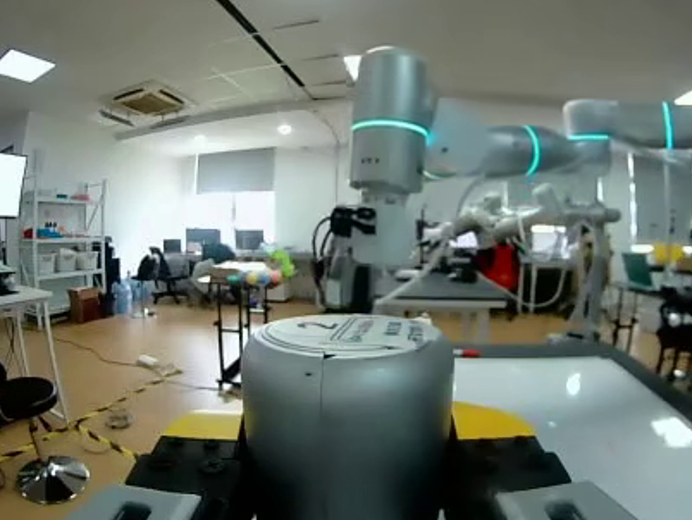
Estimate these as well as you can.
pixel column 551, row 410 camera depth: 0.457 m.
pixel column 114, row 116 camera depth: 3.671 m.
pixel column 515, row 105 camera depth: 3.628 m.
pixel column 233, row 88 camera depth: 3.523 m.
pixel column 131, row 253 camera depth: 4.851 m.
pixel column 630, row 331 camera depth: 2.060 m.
